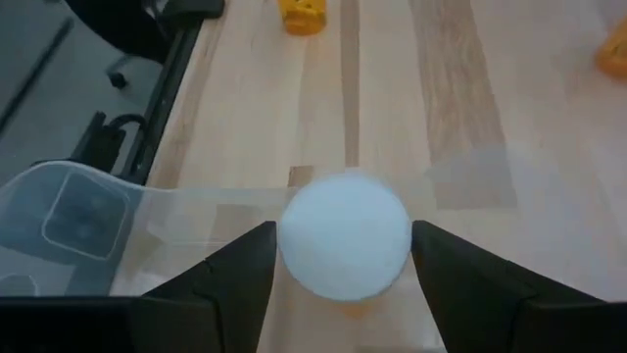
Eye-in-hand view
move needed by the fingertips to reach the bottle at <299, 21>, gripper frame
Answer: 0.024m left, 0.086m up, 0.193m forward
Estimate the straight-line distance from the gripper tips to the white cap.
Answer: approx. 0.004m
